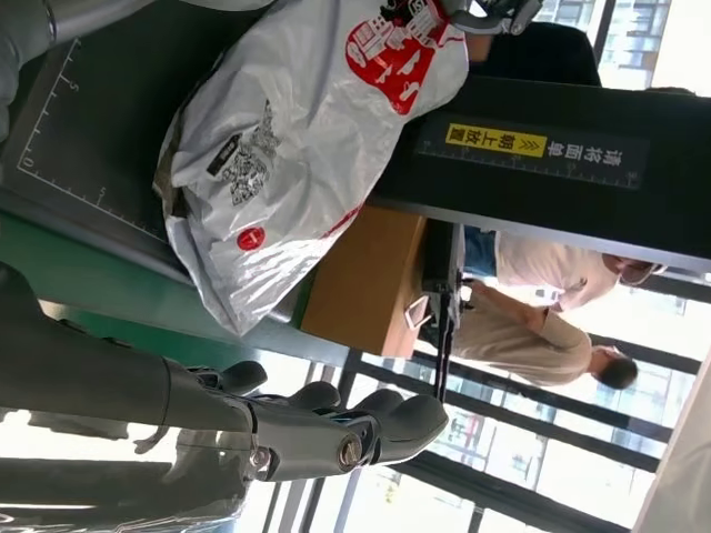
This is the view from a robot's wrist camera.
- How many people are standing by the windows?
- Two people.
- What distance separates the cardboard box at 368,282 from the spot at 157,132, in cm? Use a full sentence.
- The distance separating the cardboard box at 368,282 and the spot at 157,132 is roughly 38.5 cm.
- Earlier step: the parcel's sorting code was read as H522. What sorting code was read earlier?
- H522.
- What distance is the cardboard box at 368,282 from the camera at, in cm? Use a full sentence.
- The camera depth at the cardboard box at 368,282 is 63.7 cm.
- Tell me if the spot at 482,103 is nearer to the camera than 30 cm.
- Nope
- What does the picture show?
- A grey robotic hand is near a white plastic parcel bag at a workstation, with a brown box and people standing by large windows beyond.
